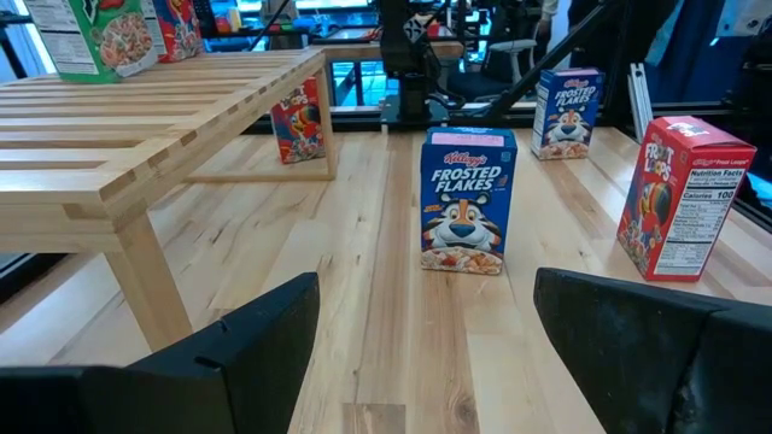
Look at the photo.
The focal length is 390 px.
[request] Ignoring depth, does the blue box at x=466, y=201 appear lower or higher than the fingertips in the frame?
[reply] higher
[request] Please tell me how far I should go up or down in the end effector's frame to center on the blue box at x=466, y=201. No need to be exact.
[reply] down 4 cm
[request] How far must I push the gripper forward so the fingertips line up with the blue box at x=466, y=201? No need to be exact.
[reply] 22 cm
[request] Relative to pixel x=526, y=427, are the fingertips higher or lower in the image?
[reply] higher
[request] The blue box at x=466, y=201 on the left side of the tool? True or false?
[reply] false
